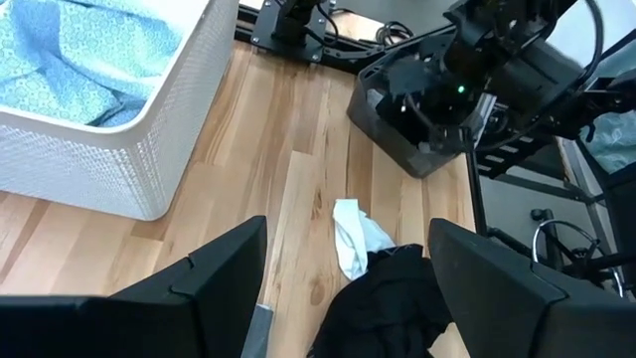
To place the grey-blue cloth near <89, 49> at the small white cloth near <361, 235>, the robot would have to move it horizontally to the right in the image.
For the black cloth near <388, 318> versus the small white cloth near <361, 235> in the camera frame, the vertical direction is down.
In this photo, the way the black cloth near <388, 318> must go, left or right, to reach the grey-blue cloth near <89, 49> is left.
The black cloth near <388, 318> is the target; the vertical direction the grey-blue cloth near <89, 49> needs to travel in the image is down.
